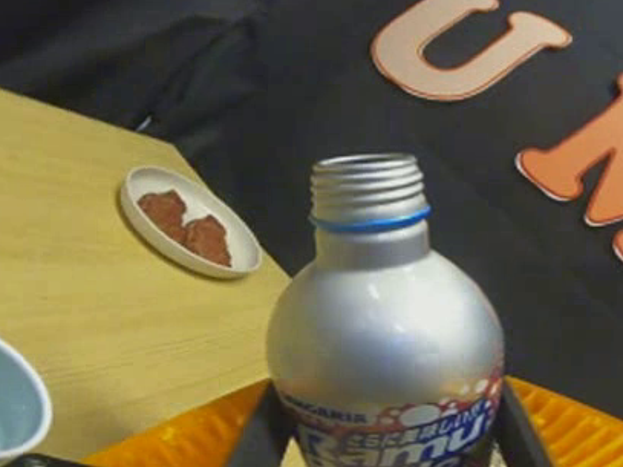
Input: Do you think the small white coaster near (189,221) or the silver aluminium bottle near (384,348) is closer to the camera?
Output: The silver aluminium bottle.
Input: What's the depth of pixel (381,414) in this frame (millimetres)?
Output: 111 millimetres.
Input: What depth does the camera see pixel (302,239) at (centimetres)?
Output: 85.4 centimetres.
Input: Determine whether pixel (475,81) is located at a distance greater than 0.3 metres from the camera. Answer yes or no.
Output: Yes.
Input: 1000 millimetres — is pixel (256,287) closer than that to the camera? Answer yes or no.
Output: Yes.
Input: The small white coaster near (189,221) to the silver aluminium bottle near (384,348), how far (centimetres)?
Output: 56.3 centimetres.
